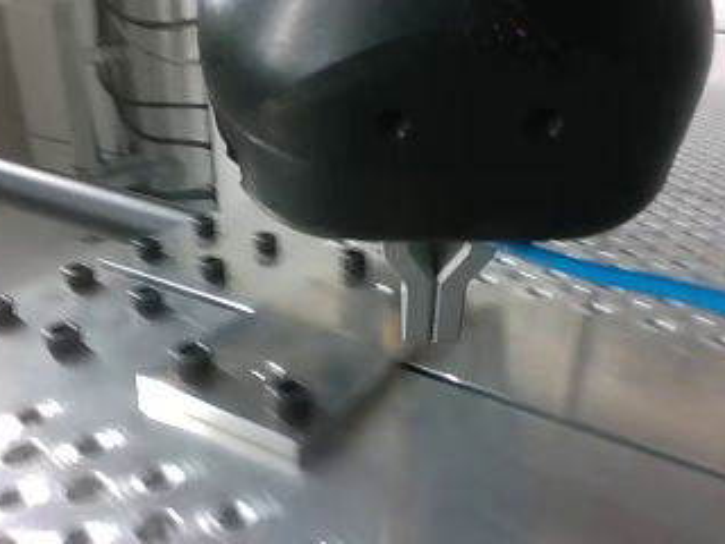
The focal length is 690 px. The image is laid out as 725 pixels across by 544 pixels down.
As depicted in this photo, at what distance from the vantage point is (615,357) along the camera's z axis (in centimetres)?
20.1

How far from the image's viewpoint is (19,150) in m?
2.53

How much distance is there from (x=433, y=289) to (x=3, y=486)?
3.87 inches

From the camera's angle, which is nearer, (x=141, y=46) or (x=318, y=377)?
(x=318, y=377)

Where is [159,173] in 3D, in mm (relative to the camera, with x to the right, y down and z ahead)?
(-620, -301, 2143)

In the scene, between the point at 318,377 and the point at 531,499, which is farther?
the point at 318,377

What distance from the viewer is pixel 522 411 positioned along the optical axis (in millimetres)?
174

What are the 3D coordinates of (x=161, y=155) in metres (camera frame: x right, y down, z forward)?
(-0.606, -0.352, 2.118)

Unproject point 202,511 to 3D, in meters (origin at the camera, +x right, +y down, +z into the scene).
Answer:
(-0.032, 0.048, 0.138)

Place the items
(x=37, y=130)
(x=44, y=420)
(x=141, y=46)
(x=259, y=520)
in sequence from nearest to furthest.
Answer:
(x=259, y=520)
(x=44, y=420)
(x=141, y=46)
(x=37, y=130)

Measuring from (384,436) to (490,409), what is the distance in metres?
0.03

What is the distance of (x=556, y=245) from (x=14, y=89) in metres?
2.60

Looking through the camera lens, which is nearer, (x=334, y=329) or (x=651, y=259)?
(x=334, y=329)

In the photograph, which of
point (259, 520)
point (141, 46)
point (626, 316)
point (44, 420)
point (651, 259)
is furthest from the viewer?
point (141, 46)

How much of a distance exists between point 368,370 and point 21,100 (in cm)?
266.9

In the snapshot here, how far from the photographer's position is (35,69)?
2.38 meters

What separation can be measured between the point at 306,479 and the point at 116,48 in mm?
2027

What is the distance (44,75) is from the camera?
7.771ft

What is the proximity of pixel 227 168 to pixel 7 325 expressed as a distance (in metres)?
1.63

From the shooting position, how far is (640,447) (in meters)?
0.16

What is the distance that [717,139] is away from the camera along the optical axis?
48.9 centimetres

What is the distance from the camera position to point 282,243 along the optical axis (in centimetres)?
27.1

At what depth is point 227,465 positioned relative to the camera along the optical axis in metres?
0.15
